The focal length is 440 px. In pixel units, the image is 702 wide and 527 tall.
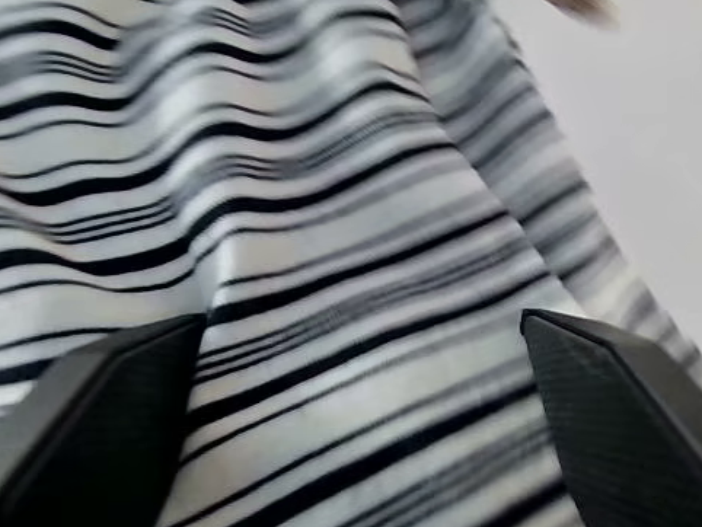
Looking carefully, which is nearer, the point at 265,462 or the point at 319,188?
the point at 265,462

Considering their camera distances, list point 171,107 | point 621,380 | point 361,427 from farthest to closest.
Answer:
point 171,107
point 361,427
point 621,380

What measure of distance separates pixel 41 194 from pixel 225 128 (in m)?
0.046

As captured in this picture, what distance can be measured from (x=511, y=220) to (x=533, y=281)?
1.8 centimetres

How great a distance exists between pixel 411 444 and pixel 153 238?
77 millimetres

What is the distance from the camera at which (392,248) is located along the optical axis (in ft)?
0.361

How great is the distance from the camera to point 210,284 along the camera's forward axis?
4.04 inches

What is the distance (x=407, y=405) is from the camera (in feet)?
0.298

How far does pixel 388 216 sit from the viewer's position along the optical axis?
113 millimetres

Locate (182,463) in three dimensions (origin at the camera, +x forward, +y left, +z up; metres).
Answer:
(0.083, 0.031, -0.037)

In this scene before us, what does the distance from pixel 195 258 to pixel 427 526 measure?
0.076m

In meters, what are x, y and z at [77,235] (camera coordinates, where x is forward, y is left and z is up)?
(0.108, 0.063, 0.007)

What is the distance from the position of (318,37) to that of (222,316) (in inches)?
3.60

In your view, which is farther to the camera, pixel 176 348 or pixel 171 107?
pixel 171 107

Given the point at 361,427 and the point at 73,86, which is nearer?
the point at 361,427

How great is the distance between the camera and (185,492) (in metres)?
0.082

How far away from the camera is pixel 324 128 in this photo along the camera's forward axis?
0.124 metres

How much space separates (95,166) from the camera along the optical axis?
4.65 inches

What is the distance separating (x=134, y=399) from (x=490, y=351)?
72mm

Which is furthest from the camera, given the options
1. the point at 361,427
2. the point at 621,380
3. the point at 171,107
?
the point at 171,107

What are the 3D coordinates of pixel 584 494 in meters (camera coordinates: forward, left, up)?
(0.072, -0.040, -0.039)

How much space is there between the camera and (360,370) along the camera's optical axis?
95mm

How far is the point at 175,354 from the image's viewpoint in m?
0.084
